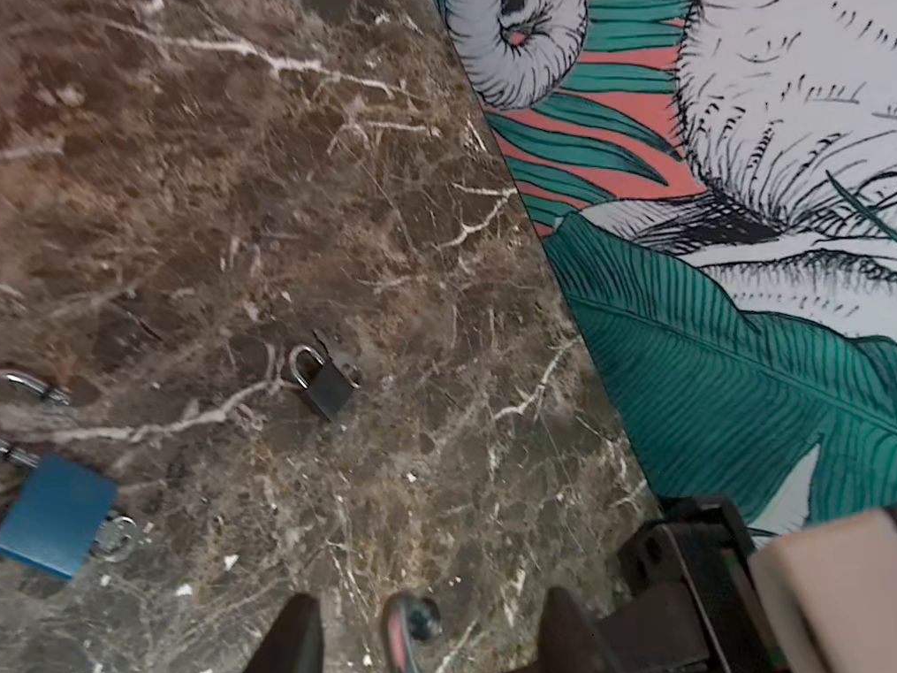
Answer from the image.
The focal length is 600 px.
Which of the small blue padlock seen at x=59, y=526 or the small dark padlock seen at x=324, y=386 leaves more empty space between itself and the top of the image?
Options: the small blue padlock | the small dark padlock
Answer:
the small blue padlock
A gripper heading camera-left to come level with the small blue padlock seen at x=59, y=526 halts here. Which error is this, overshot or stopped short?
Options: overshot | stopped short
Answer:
stopped short
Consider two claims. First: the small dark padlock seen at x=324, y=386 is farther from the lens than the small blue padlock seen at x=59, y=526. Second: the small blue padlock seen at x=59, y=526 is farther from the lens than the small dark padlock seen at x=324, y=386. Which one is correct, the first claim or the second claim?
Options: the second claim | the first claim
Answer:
the first claim
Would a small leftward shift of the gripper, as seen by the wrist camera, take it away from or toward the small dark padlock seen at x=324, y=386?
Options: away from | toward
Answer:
toward
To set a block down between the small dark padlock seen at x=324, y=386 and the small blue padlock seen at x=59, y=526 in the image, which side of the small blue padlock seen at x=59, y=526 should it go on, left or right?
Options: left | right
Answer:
right
